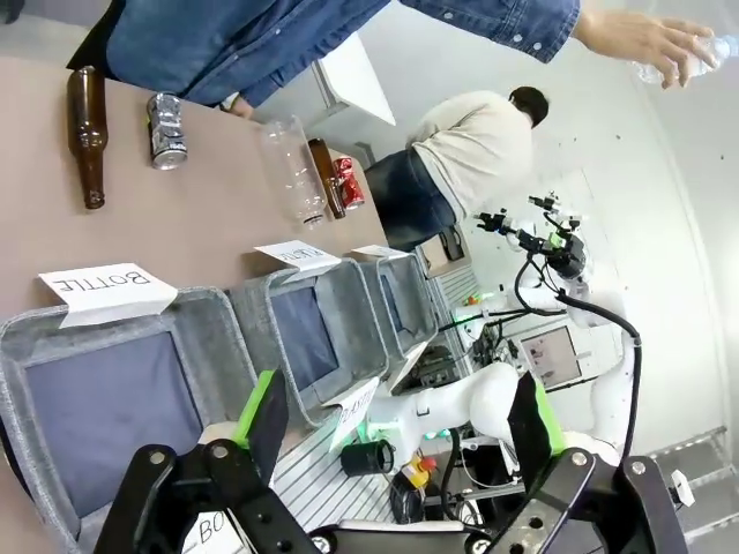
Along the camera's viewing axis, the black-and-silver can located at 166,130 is 524 millimetres out.
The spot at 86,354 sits 375 millimetres from the camera.
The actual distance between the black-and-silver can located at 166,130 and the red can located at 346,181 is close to 561 millimetres.
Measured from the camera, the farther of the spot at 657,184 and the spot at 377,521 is the spot at 657,184.
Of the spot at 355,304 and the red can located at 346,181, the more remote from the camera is the red can located at 346,181.
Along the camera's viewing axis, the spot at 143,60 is 563 millimetres out.
